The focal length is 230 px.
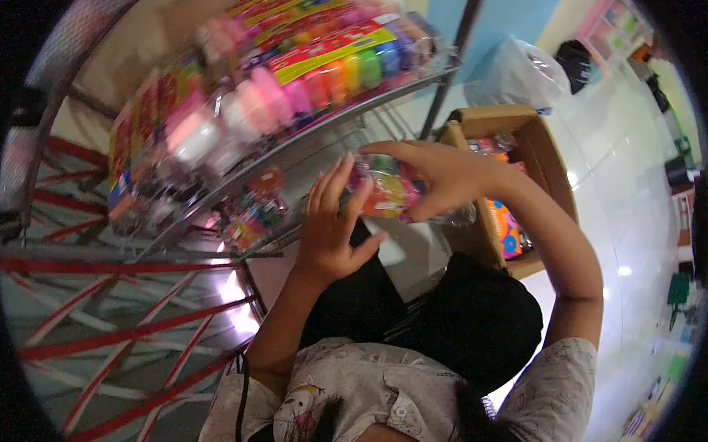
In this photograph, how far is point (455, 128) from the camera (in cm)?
44.7

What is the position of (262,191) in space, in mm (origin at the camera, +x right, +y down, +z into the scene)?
(-171, -56, 411)

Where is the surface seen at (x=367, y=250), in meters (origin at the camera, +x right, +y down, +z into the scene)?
(0.016, 0.036, 0.280)

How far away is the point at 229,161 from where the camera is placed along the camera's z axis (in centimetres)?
21.2

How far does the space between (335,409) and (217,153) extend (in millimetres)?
282

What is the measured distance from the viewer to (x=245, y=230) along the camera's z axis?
41.1cm

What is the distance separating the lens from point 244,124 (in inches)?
6.18

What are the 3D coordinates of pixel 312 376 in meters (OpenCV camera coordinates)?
(-0.049, 0.182, 0.226)

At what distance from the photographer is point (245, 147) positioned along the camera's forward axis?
8.02 inches

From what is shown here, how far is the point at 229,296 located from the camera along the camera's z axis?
2.242 feet

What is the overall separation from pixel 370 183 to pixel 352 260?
10.1cm

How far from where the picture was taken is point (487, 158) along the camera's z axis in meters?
0.203

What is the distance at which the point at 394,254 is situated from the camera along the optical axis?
0.640 metres

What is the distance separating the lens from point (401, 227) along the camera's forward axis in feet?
2.631
